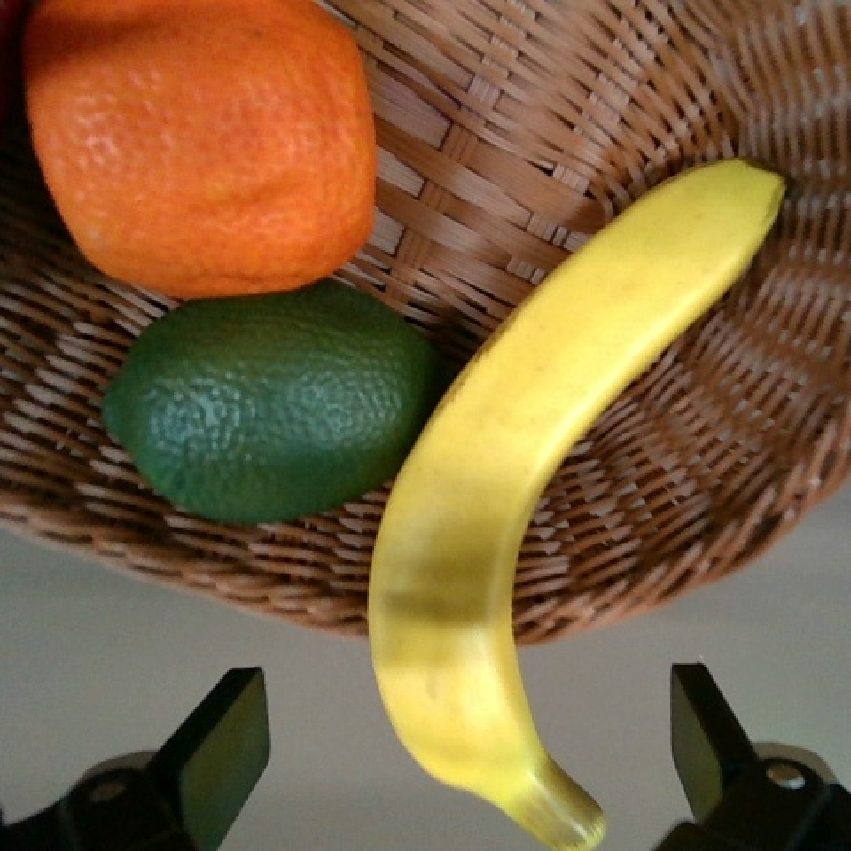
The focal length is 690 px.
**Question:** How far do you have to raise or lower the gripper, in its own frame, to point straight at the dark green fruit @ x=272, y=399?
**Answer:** 6.6 centimetres up

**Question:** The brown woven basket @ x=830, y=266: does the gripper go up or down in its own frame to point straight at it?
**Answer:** Up

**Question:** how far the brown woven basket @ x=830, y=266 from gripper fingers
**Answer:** Approximately 13.7 centimetres

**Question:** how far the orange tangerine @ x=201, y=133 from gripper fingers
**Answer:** Approximately 13.0 centimetres

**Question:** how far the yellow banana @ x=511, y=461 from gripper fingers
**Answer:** Approximately 5.3 centimetres

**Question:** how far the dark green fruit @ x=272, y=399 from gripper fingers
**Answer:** Approximately 8.2 centimetres

